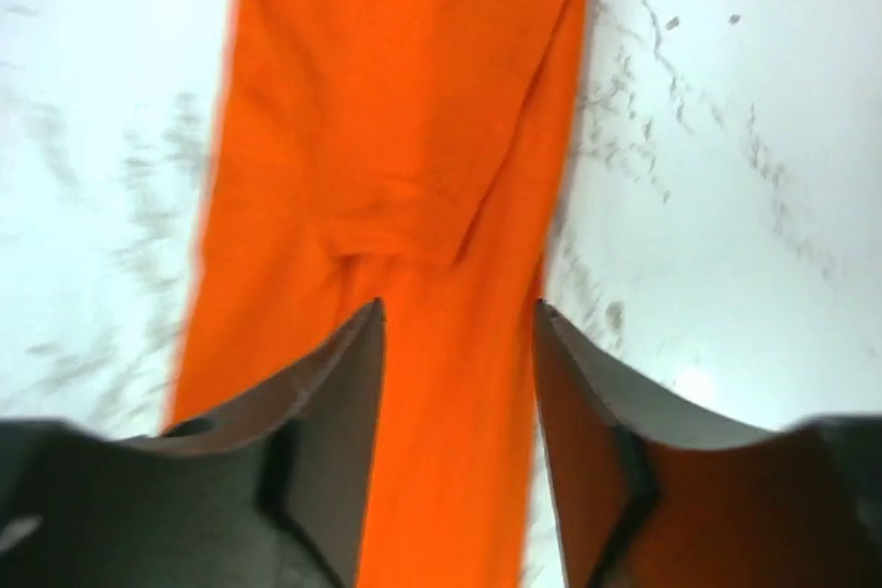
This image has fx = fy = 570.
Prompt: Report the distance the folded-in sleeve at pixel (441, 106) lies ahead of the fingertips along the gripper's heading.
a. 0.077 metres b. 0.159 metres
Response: b

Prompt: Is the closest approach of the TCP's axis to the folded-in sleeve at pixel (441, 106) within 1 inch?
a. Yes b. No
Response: b

